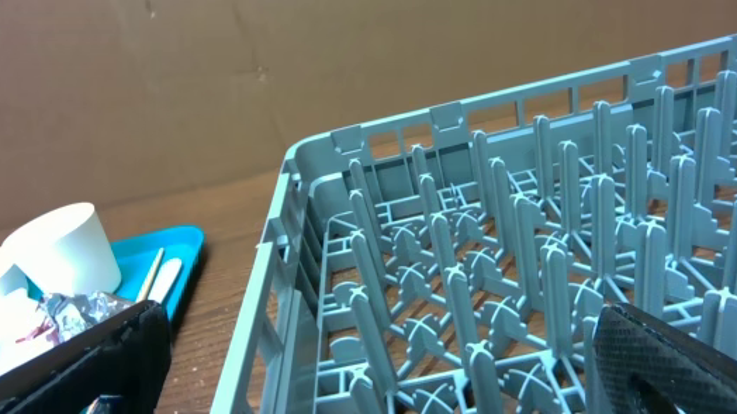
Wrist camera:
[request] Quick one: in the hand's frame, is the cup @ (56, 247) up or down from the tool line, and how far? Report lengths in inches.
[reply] 6.2 in down
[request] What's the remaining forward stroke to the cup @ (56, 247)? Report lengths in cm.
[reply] approx. 24.7 cm
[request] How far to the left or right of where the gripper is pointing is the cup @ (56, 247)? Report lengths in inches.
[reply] 11.1 in to the left
